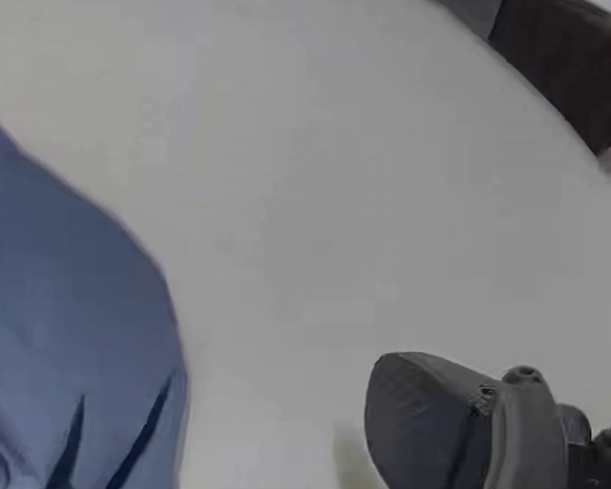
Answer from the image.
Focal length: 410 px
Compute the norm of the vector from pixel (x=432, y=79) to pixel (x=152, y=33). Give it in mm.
283 mm
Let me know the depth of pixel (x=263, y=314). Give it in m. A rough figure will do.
0.19 m
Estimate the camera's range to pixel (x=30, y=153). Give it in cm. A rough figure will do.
21 cm
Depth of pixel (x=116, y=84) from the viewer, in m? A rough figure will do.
0.27 m
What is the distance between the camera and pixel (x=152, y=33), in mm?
338 mm
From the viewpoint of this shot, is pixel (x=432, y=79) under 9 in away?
no
